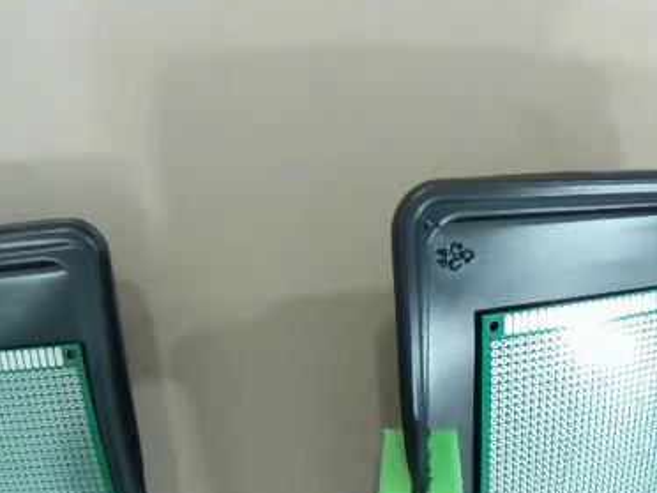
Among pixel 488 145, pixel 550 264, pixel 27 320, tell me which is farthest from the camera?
pixel 488 145

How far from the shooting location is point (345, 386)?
0.193 metres

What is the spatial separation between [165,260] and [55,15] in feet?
0.252

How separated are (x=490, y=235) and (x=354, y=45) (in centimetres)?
7.3

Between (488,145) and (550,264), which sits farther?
(488,145)

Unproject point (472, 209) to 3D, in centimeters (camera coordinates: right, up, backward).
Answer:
(2.7, 0.7, -11.6)

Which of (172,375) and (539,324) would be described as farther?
(172,375)

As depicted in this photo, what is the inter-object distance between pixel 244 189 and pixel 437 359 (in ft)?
0.237

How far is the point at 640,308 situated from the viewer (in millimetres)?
152

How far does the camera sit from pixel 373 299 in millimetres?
191

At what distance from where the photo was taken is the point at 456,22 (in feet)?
0.598

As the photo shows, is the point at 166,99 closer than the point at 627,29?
Yes

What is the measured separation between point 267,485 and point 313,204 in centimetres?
8.9

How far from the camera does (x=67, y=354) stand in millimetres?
173

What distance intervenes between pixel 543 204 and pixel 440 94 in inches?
2.99

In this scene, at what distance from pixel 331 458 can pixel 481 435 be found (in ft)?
0.198

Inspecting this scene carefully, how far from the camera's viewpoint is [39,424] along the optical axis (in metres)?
0.174

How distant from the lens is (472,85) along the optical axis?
186 millimetres

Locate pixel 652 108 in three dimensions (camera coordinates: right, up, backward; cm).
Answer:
(11.2, 5.0, -19.9)

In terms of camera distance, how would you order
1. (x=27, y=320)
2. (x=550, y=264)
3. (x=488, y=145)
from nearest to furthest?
(x=550, y=264) < (x=27, y=320) < (x=488, y=145)

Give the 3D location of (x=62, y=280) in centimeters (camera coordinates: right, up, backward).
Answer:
(-7.5, -0.9, -16.9)

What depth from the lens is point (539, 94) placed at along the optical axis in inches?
7.51

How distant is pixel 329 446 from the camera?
19.5 centimetres
